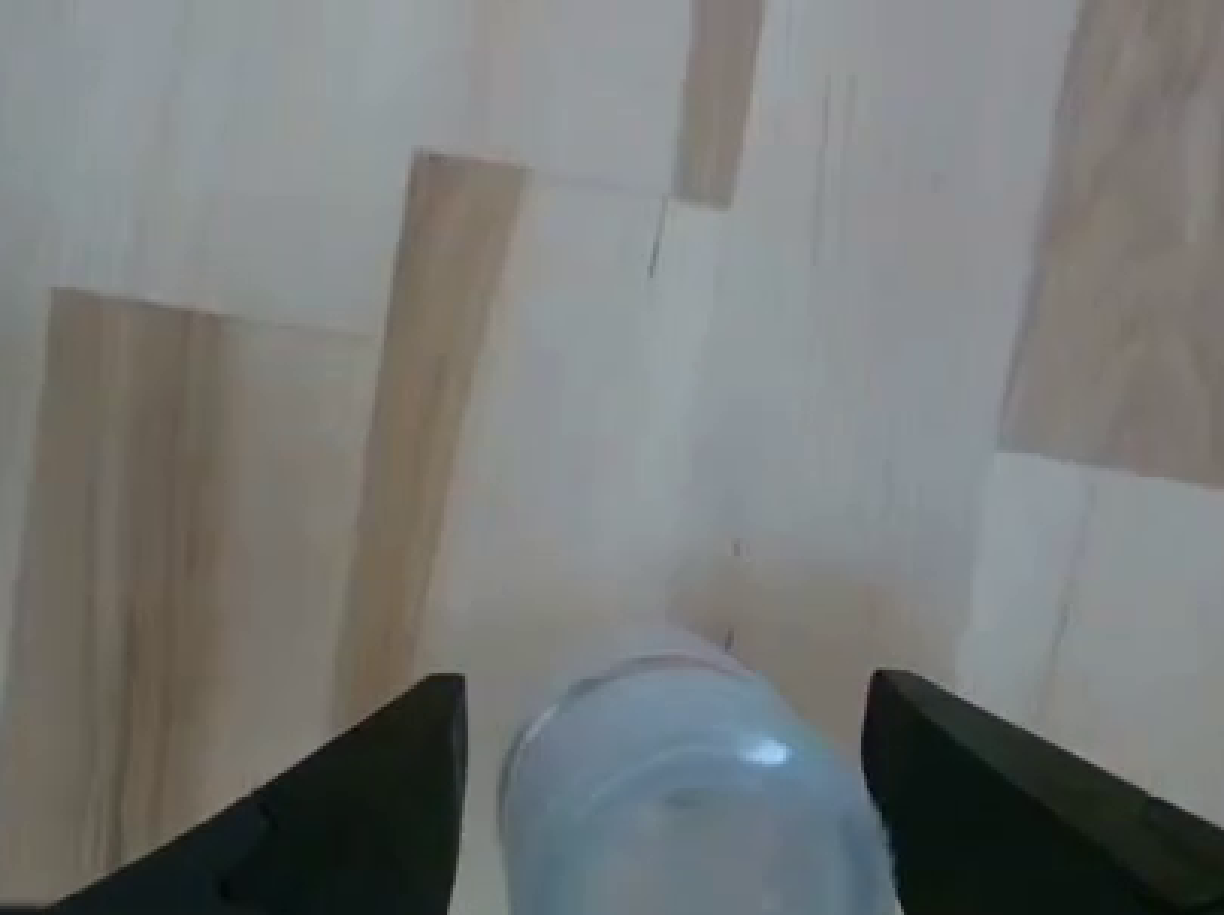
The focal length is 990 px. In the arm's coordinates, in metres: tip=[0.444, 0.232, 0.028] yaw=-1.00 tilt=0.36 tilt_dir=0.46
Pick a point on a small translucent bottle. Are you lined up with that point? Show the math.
Small translucent bottle: at (693, 831)
Going straight down, the gripper lands at: (674, 719)
Offset right in the image ≈ -0.003 m
Offset up in the image ≈ -0.003 m
Image right, in the arm's axes = (cos(yaw), sin(yaw)) = (cos(-1.00), sin(-1.00)) = (0.540, -0.841)
Image up, in the arm's axes = (-sin(yaw), cos(yaw)) = (0.841, 0.540)
Move = offset right * image right + offset up * image up = -0.003 * (0.540, -0.841) + (-0.003) * (0.841, 0.540) = (-0.004, 0.001) m
New position = tip + move = (0.444, 0.232) + (-0.004, 0.001) = (0.440, 0.233) m
Length of the move = sqrt((-0.004)^2 + 0.001^2) = 0.004 m
Lined up (within 0.02 m)? 0.004 < 0.02, so yes
